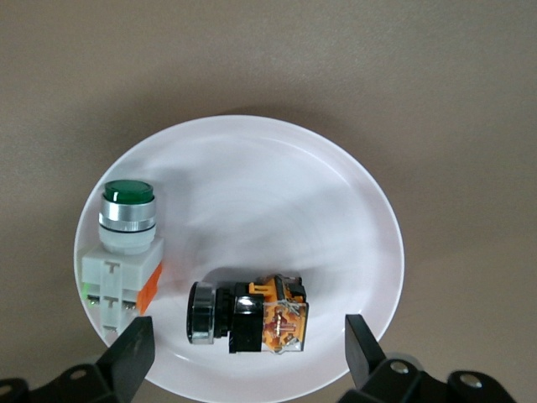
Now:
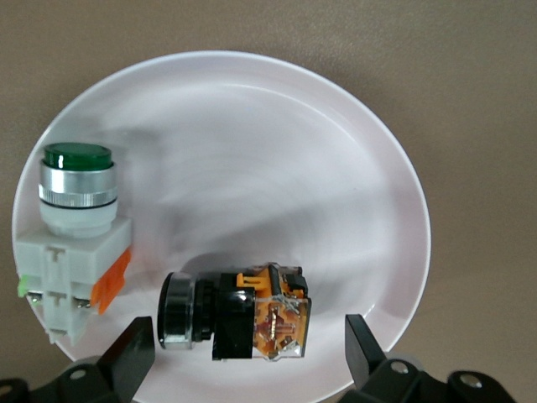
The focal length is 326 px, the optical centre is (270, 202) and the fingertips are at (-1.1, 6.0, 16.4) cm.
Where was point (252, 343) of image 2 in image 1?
[262, 339]
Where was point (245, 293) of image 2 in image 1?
[255, 298]
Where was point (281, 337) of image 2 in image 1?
[285, 334]
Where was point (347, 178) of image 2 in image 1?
[333, 201]
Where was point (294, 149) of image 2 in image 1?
[290, 180]
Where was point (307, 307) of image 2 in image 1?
[305, 310]
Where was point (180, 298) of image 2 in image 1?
[204, 302]
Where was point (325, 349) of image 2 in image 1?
[321, 345]
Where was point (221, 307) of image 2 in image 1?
[237, 310]
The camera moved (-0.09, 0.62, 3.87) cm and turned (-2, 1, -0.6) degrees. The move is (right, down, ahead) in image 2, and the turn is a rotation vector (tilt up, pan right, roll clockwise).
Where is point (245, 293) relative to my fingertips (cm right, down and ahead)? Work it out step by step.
Match in image 1: (255, 298)
Lens distortion: small
Corrected for the turn = (255, 298) rotated by (2, -1, 0.6) degrees = (249, 286)
Shift in y = 286 − 293 = -7 px, too small to triangulate
Depth ≈ 14.9 cm
Right of the camera = (x − centre x) × depth ÷ focal length = (245 − 270) × 14.9 ÷ 326 = -1.1 cm
Down from the camera = (y − centre y) × depth ÷ focal length = (293 − 202) × 14.9 ÷ 326 = 4.2 cm
From the fingertips = (right, down, depth) − fingertips = (-1.1, 4.2, 14.9) − (-1.1, 6.0, 16.4) = (0.0, -1.8, -1.5) cm
Between the fingers? no
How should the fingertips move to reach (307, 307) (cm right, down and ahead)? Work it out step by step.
Match in image 1: (305, 310)
Lens distortion: small
Corrected for the turn = (305, 310) rotated by (2, -1, 0.6) degrees = (298, 298)
Shift in x = 298 − 307 = -9 px, too small to triangulate
Depth ≈ 14.7 cm
Right of the camera = (x − centre x) × depth ÷ focal length = (307 − 270) × 14.7 ÷ 326 = 1.7 cm
Down from the camera = (y − centre y) × depth ÷ focal length = (307 − 202) × 14.7 ÷ 326 = 4.7 cm
From the fingertips = (right, down, depth) − fingertips = (1.7, 4.7, 14.7) − (-1.1, 6.0, 16.4) = (2.8, -1.3, -1.7) cm
Between the fingers? maybe
